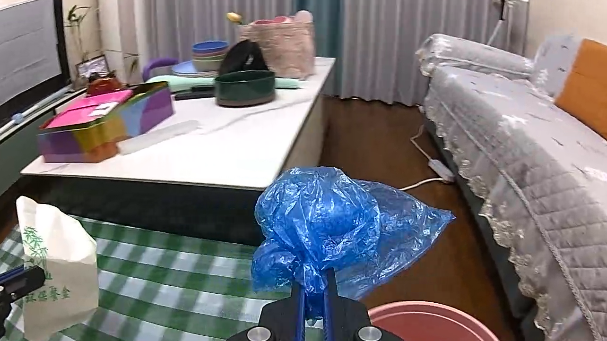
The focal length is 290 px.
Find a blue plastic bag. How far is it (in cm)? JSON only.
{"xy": [322, 219], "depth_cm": 12.1}
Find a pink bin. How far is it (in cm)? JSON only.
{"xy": [432, 328], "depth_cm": 35.5}
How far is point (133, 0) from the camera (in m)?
1.311
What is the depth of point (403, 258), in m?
0.118
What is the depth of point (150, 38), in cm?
171.6
